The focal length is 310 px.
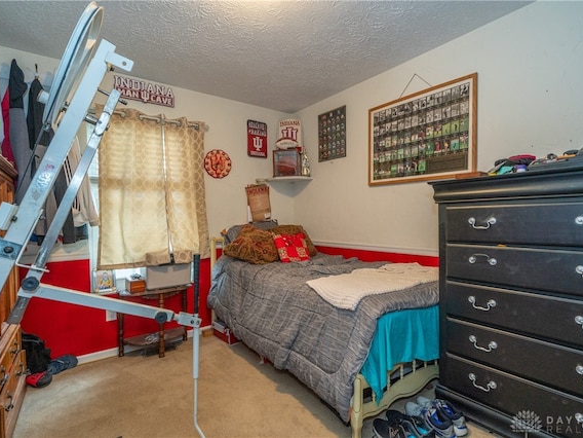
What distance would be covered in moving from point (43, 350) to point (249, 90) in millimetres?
2808

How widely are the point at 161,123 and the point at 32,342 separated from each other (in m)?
2.01

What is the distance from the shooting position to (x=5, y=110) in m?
2.19

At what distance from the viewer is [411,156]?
8.38 feet

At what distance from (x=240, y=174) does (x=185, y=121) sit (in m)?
0.79

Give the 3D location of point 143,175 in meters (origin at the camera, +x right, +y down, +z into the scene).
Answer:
(-1.34, -0.40, 2.82)

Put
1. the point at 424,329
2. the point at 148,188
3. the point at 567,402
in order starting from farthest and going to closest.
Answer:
the point at 148,188 > the point at 424,329 > the point at 567,402

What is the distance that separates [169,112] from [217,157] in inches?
24.2

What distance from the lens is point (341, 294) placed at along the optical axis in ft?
5.63

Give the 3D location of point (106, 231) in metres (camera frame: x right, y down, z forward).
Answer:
(-1.57, 0.11, 2.65)

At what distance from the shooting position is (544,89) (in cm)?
186

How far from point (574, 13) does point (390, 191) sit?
5.07 feet

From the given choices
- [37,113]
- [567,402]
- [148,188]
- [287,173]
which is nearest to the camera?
[567,402]

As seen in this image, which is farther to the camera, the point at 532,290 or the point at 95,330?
the point at 95,330

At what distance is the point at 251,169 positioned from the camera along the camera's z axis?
3575 mm

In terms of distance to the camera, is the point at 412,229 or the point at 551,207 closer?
the point at 551,207

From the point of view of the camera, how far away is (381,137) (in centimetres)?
280

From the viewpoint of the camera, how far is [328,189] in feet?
11.1

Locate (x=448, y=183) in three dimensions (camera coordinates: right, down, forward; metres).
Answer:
(0.90, -0.20, 1.75)

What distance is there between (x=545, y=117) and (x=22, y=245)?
258 centimetres

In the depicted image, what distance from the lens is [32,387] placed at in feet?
7.14

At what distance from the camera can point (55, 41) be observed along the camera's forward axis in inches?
88.9

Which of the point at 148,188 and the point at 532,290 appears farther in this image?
the point at 148,188
